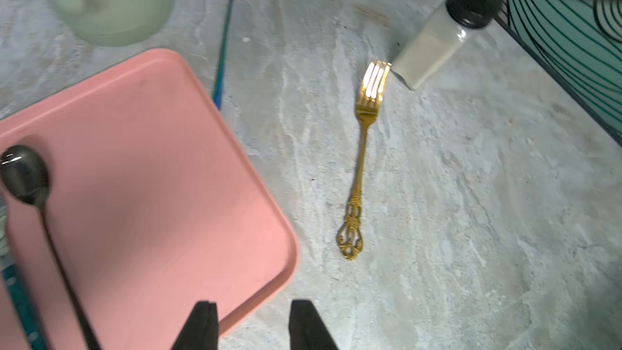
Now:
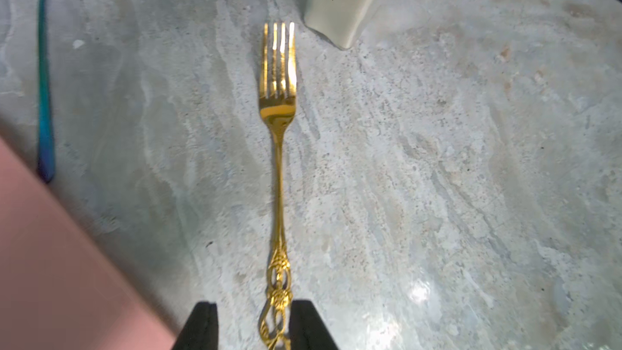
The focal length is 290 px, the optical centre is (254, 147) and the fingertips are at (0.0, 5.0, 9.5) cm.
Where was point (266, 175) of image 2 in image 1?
[354, 149]
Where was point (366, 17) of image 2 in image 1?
[432, 74]
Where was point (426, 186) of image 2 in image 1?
[452, 184]
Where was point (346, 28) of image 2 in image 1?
[419, 77]
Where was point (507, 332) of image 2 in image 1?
[491, 284]
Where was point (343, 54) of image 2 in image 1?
[411, 92]
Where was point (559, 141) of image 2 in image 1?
[538, 181]
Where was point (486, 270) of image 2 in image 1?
[483, 244]
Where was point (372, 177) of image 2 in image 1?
[419, 169]
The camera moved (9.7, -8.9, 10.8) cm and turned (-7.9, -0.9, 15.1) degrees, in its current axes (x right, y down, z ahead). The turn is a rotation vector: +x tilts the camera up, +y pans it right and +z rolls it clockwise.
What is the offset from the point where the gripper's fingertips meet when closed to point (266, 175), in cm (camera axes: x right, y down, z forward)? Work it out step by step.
Match in image 1: (354, 149)
Lens distortion: small
Corrected for the turn = (354, 149) rotated by (7.9, 0.9, -15.1) degrees = (352, 82)
Shift in y = 82 - 175 = -93 px
Pixels from centre = 82 - 147 = -65 px
Depth = (focal length * move down - pixels from centre * move ahead) / shift = (290 * (-8.9) - (-65) * 10.8) / (-93) = (-2581 - (-702)) / (-93) = -1879 / (-93) = 20.2 cm
Right of the camera: about 0.9 cm
Down from the camera: about 1.8 cm
Offset = (right, down, depth) - fingertips = (0.9, 1.8, 20.2) - (0.0, 5.0, 9.5) = (0.9, -3.2, 10.7) cm
Would closing now pinch that exact spot? no
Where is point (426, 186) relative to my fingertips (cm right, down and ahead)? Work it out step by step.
Match in image 1: (452, 184)
Lens distortion: small
Corrected for the turn = (452, 184) rotated by (7.9, 0.9, -15.1) degrees = (457, 90)
Shift in y = 90 - 186 = -96 px
Pixels from centre = 90 - 147 = -57 px
Depth = (focal length * move down - pixels from centre * move ahead) / shift = (290 * (-8.9) - (-57) * 10.8) / (-96) = (-2581 - (-615.6)) / (-96) = -1965.4 / (-96) = 20.5 cm
Right of the camera: about 12.3 cm
Down from the camera: about 2.5 cm
Offset = (right, down, depth) - fingertips = (12.3, 2.5, 20.5) - (0.0, 5.0, 9.5) = (12.3, -2.5, 11.0) cm
Would closing now pinch that exact spot? no
